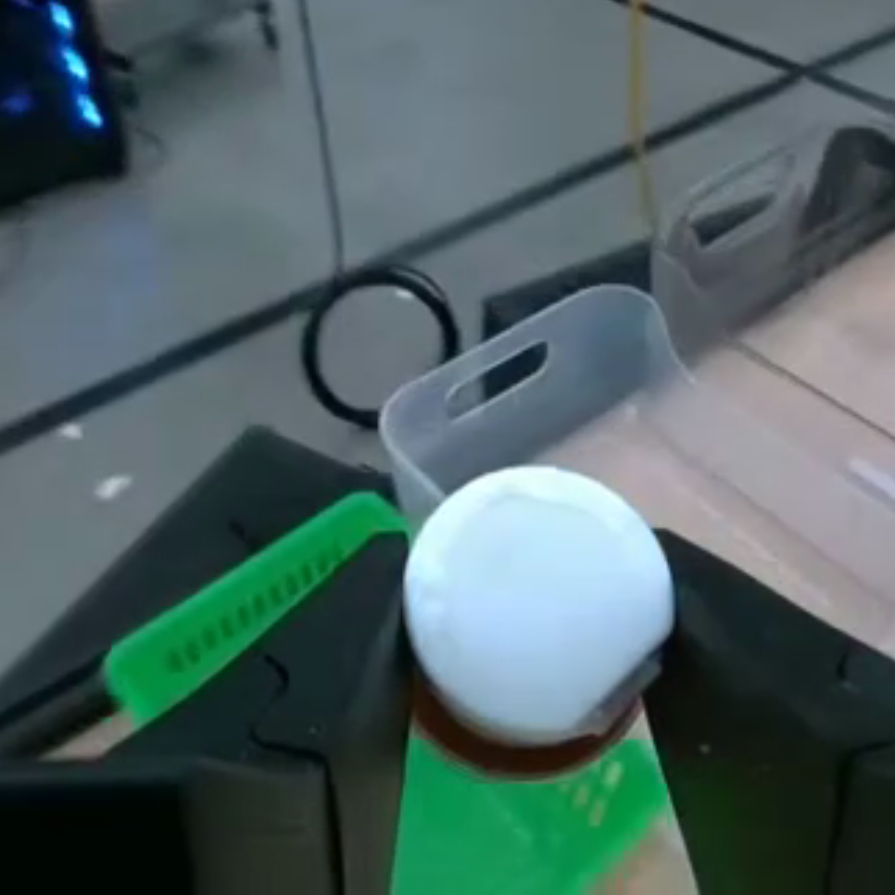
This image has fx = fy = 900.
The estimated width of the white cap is 2.6 centimeters.
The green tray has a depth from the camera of 30.2 centimeters.
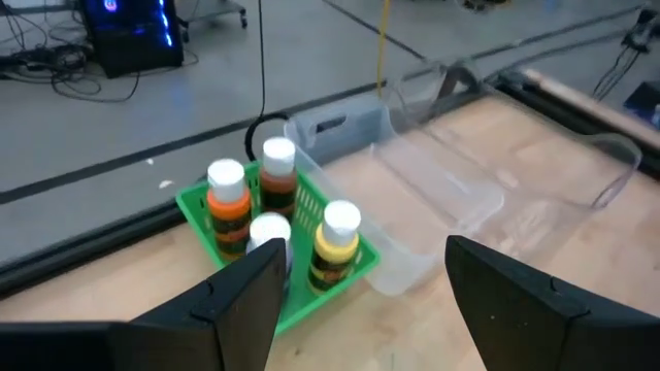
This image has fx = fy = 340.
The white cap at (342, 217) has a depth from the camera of 24.2 centimeters.
